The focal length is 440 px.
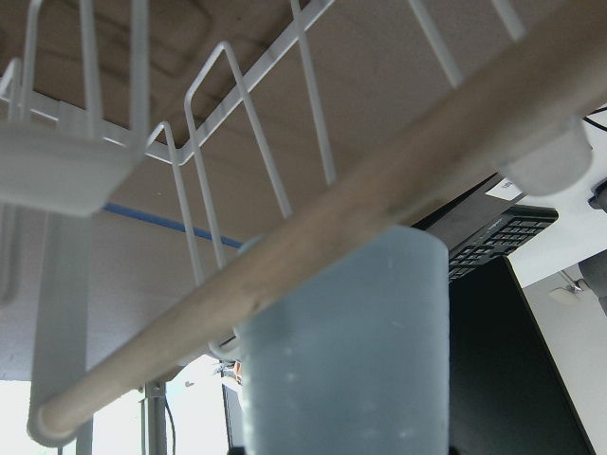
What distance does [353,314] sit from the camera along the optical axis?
10.3 cm

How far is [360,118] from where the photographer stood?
30.3 centimetres

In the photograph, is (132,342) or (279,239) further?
(132,342)

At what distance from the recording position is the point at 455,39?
0.869ft

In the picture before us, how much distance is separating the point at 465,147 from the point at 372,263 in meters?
0.043

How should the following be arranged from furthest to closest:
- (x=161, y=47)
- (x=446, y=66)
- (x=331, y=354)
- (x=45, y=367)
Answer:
(x=446, y=66) > (x=161, y=47) > (x=45, y=367) > (x=331, y=354)

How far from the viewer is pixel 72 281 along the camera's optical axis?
7.54 inches

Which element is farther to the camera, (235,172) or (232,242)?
(232,242)

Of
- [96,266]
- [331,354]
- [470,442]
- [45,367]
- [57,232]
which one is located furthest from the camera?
[470,442]

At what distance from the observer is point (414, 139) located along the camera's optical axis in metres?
0.071

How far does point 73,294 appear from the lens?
0.619 feet

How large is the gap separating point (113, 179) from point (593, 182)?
751 millimetres

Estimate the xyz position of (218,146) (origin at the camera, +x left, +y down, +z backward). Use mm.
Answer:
(58, -54, -298)

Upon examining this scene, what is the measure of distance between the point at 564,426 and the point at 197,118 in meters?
0.401

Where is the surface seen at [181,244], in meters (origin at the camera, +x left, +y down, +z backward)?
(0.109, 0.016, -0.387)

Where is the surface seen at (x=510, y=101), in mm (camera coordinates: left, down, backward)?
(-30, -18, -63)

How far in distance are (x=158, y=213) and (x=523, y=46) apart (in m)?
0.318

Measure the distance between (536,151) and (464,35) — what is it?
0.622 feet

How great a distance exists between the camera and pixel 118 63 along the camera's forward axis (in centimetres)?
23.1

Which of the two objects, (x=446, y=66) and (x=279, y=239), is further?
(x=446, y=66)

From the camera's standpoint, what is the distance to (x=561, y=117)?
6.3 centimetres

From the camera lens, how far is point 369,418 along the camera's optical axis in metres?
0.102

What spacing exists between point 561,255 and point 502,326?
53.9cm
